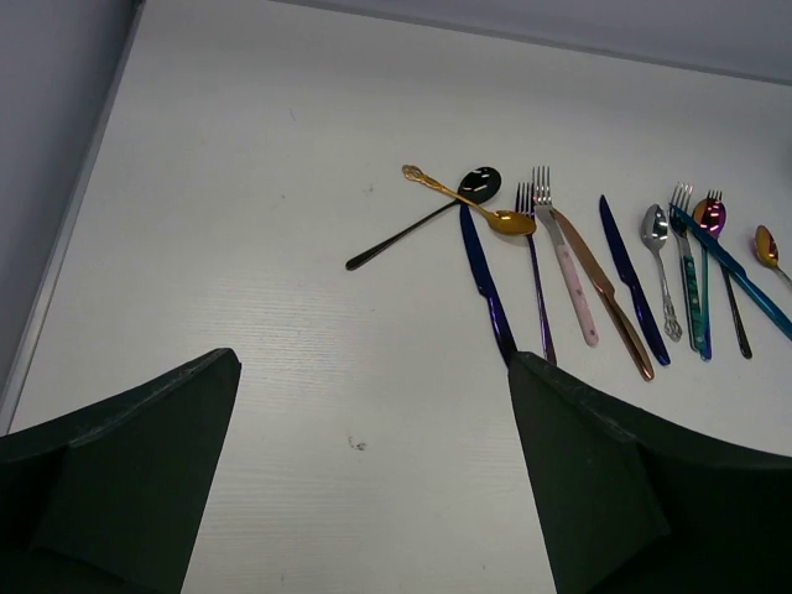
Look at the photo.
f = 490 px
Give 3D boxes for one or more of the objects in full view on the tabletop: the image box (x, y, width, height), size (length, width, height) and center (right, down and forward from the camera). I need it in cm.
silver spoon: [641, 204, 41, 138]; [15.4, 2.5, 2.2]; [30.3, -3.0, 54.4] cm

